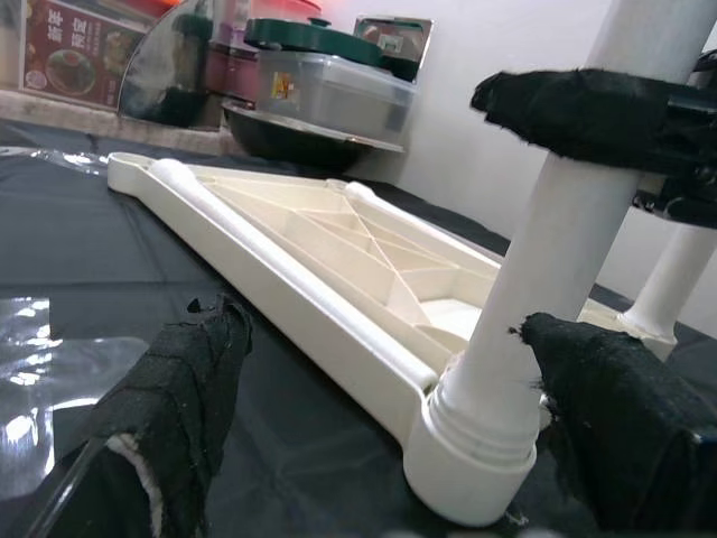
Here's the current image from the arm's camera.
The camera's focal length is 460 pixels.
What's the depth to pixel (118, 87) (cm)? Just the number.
97.1
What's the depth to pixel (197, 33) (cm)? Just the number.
105.5
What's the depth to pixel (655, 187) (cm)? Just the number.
16.2
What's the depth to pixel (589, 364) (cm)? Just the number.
8.1
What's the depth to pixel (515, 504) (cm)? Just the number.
22.0
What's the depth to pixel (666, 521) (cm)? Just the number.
6.2
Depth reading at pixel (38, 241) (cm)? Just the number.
34.6
